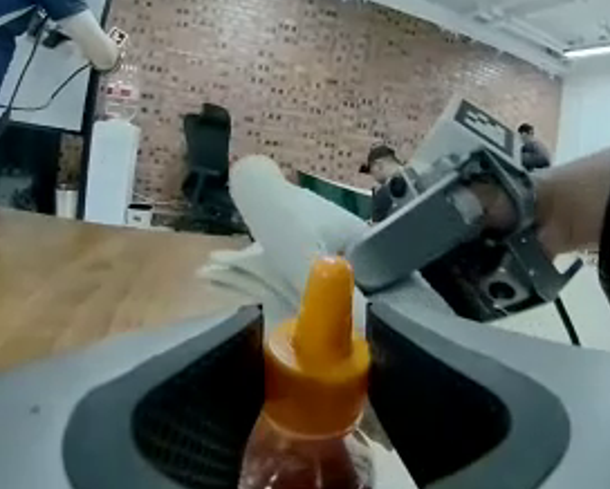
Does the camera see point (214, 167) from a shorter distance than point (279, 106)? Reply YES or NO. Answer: YES
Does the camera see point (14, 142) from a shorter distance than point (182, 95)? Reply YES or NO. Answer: YES
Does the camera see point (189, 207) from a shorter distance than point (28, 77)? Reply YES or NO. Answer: NO
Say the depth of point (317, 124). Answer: ~3.1 m
